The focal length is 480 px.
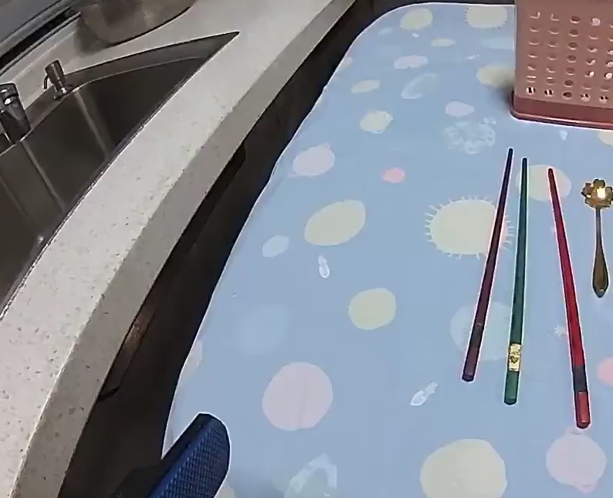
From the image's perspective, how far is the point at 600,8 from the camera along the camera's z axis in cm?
32.5

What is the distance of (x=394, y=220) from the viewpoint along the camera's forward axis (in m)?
0.38

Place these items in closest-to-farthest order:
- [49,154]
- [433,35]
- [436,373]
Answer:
1. [436,373]
2. [433,35]
3. [49,154]

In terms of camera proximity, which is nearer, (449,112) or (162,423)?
(162,423)

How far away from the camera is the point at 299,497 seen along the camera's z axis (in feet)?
0.82

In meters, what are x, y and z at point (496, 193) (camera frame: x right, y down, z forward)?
(0.158, -0.049, 0.377)

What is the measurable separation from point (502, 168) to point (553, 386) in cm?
21.7

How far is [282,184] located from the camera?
17.70 inches

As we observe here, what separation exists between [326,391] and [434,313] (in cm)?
9.0

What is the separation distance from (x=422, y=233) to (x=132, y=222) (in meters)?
0.23

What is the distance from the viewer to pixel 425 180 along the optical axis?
405 mm

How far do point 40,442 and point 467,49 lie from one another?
63.3cm

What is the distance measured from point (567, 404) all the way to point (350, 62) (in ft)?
1.71

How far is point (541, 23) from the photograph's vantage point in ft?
1.20

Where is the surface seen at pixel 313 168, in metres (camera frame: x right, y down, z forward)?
(0.006, -0.077, 0.453)

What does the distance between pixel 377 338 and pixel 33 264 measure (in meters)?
0.30

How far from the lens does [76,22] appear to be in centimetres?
88.1

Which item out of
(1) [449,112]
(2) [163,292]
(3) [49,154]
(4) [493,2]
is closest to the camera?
(2) [163,292]

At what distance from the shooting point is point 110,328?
0.33 meters

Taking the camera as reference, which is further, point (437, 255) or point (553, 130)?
point (553, 130)

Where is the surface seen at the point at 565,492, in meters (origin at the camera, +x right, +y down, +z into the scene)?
(0.133, 0.133, 0.203)

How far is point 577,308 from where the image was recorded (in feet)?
0.93

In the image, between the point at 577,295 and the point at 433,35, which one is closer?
the point at 577,295
